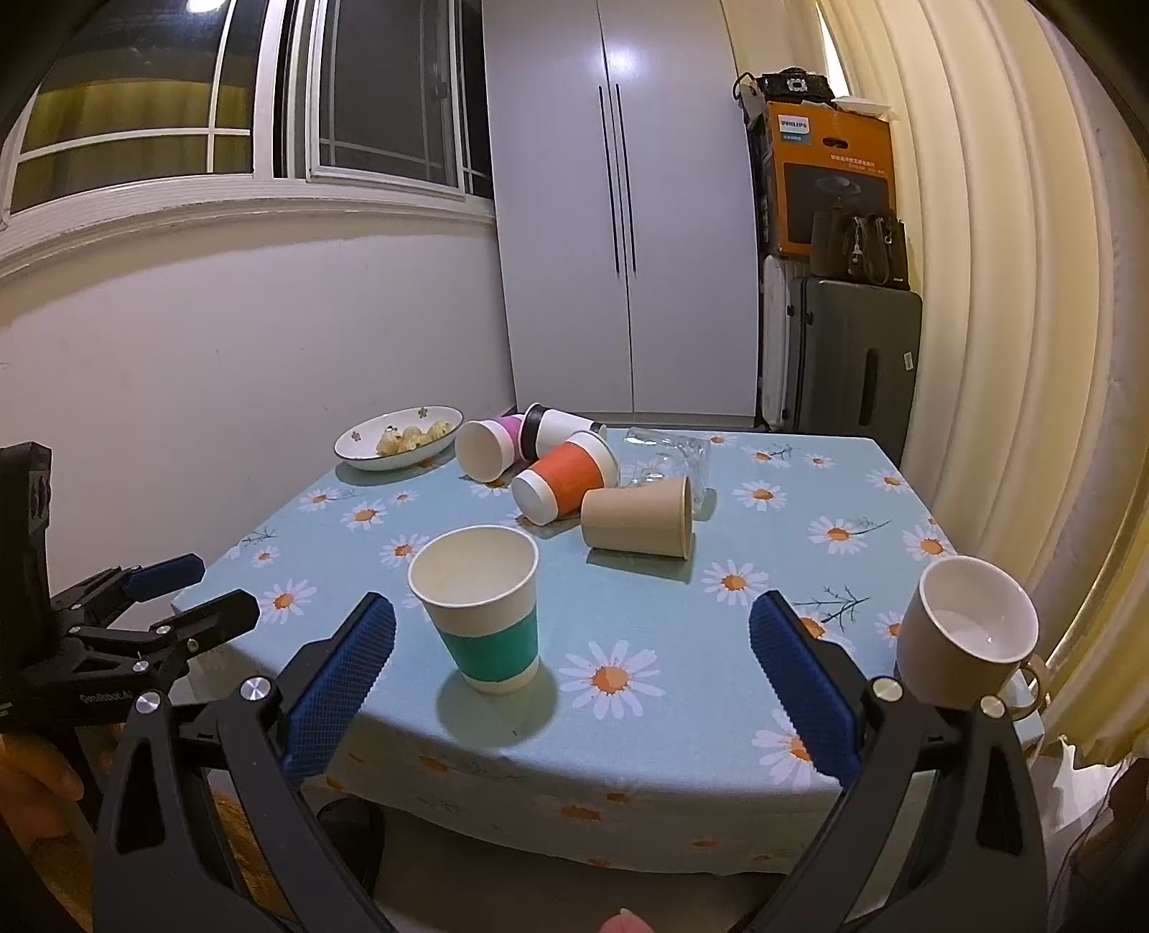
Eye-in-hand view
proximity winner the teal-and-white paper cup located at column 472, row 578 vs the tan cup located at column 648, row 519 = the teal-and-white paper cup
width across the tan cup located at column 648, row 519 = 53 millimeters
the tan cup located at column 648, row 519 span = 91 millimeters
